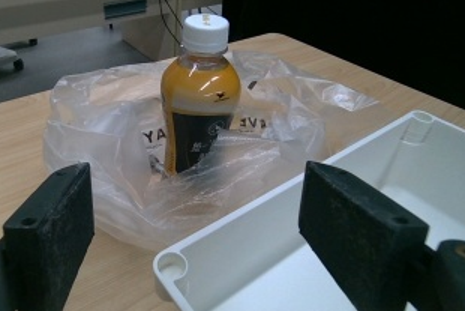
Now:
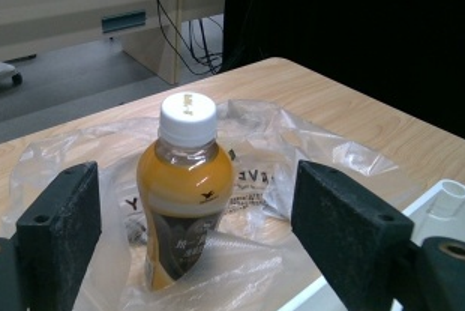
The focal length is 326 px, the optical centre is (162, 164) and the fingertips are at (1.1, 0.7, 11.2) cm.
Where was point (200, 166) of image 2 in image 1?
[214, 70]
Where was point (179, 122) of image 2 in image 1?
[200, 29]
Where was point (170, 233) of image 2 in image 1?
[187, 133]
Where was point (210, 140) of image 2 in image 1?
[223, 50]
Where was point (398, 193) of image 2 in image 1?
[377, 123]
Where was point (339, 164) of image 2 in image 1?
[328, 102]
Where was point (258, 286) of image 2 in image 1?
[261, 167]
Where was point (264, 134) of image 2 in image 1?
[263, 85]
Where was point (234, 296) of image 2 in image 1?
[241, 175]
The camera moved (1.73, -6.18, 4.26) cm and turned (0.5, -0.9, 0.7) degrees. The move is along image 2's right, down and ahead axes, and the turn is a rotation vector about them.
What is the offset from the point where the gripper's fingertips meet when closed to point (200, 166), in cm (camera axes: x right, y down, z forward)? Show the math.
In image 1: (214, 70)
Lens distortion: small
Without the rotation = (214, 70) rotated by (-0.5, 0.9, -0.7) degrees = (218, 72)
Disparity in y = 72 − 166 = -94 px
Pixels from centre = 72 − 164 = -92 px
Depth = (focal length × move down − pixels from centre × move ahead) / disparity = (326 × (-6.18) − (-92) × 4.26) / (-94) = (-2014.68 − (-391.92)) / (-94) = -1622.76 / (-94) = 17.3 cm
Right of the camera = (x − centre x) × depth / focal length = (200 − 162) × 17.3 / 326 = 2.0 cm
Down from the camera = (y − centre y) × depth / focal length = (166 − 164) × 17.3 / 326 = 0.1 cm
Offset = (right, down, depth) − fingertips = (2.0, 0.1, 17.3) − (1.1, 0.7, 11.2) = (0.9, -0.6, 6.1) cm
Would the fingertips close on that exact spot? no
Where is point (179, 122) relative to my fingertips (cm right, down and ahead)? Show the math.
In image 1: (200, 29)
Lens distortion: small
Without the rotation = (200, 29) rotated by (-0.5, 0.9, -0.7) degrees = (203, 32)
Disparity in y = 32 − 122 = -90 px
Pixels from centre = 32 − 164 = -132 px
Depth = (focal length × move down − pixels from centre × move ahead) / disparity = (326 × (-6.18) − (-132) × 4.26) / (-90) = (-2014.68 − (-562.32)) / (-90) = -1452.36 / (-90) = 16.1 cm
Right of the camera = (x − centre x) × depth / focal length = (179 − 162) × 16.1 / 326 = 0.8 cm
Down from the camera = (y − centre y) × depth / focal length = (122 − 164) × 16.1 / 326 = -2.1 cm
Offset = (right, down, depth) − fingertips = (0.8, -2.1, 16.1) − (1.1, 0.7, 11.2) = (-0.3, -2.8, 4.9) cm
Would the fingertips close on that exact spot? no
